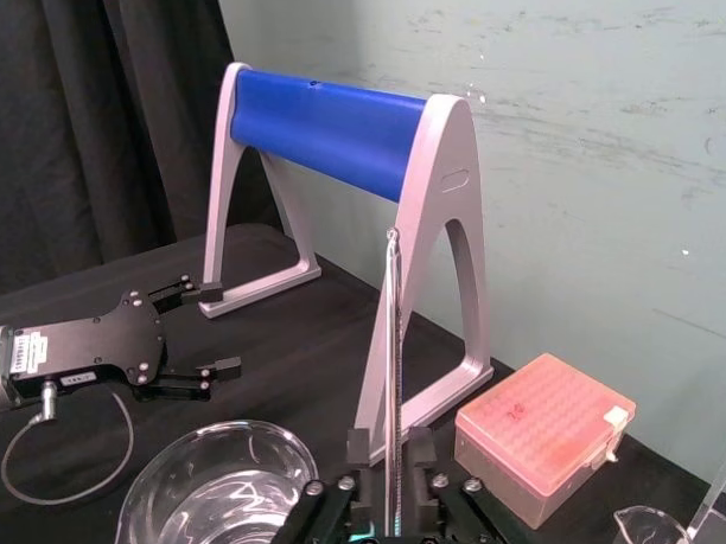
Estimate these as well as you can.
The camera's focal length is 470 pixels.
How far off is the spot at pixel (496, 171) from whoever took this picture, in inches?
Approximately 28.5 inches.
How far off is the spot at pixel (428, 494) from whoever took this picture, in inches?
Approximately 5.6 inches.
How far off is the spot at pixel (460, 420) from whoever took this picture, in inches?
Approximately 14.0 inches.
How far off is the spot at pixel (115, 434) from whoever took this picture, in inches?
Approximately 16.1 inches.
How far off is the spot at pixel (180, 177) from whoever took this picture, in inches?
Approximately 35.4 inches.
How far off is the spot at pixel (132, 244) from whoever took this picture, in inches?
Approximately 38.6 inches.
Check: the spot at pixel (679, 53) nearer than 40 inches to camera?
Yes.
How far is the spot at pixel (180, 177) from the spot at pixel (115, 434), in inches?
Approximately 23.9 inches.
